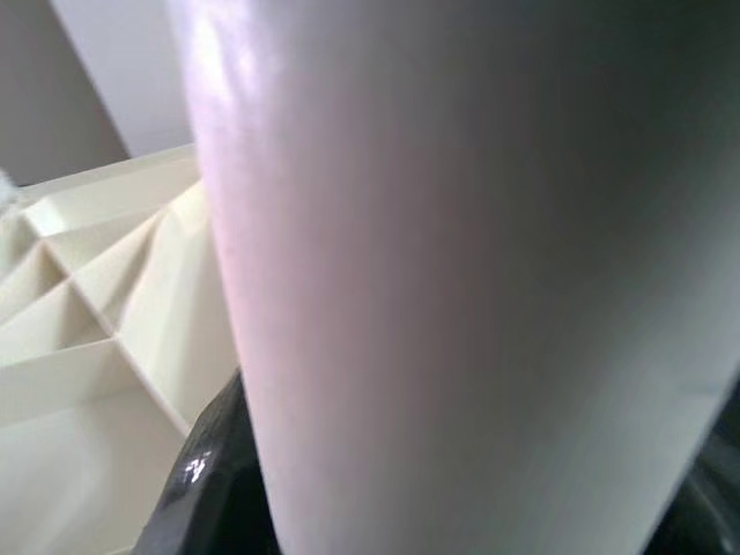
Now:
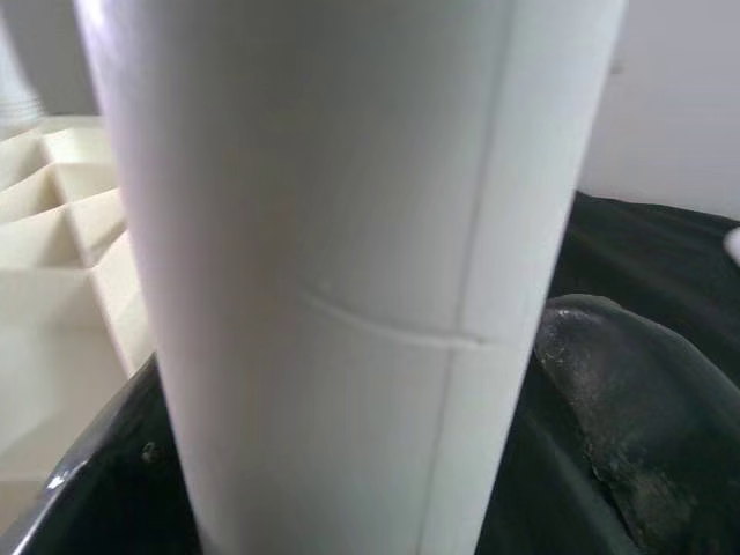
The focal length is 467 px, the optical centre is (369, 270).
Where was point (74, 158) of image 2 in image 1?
[62, 227]
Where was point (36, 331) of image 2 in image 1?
[79, 408]
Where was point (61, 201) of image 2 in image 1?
[65, 274]
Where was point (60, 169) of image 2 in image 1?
[52, 242]
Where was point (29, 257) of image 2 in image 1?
[49, 337]
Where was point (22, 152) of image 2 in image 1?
[8, 233]
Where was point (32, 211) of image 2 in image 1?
[37, 293]
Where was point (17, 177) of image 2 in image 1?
[12, 262]
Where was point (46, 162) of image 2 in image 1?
[36, 238]
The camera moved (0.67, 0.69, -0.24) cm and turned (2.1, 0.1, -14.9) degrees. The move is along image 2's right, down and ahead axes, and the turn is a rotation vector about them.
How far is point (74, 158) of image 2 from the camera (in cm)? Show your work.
Same point in image 1: (62, 227)
Lens distortion: small
Without the rotation = (62, 227) rotated by (-2.1, -0.1, 14.9) degrees = (82, 167)
Shift in y = 167 - 158 = 9 px, too small to triangulate
Depth ≈ 36.6 cm
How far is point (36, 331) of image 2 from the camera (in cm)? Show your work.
Same point in image 1: (79, 408)
Lens distortion: small
Without the rotation = (79, 408) rotated by (-2.1, -0.1, 14.9) degrees = (47, 346)
Shift in y = 346 - 331 = 15 px
Pixels from centre = 346 - 270 = 76 px
Depth = (focal length × move down - pixels from centre × move ahead) / shift = (467 × 0.69 - 76 × (-0.24)) / 15 = (322.23 - (-18.24)) / 15 = 340.47 / 15 = 22.7 cm
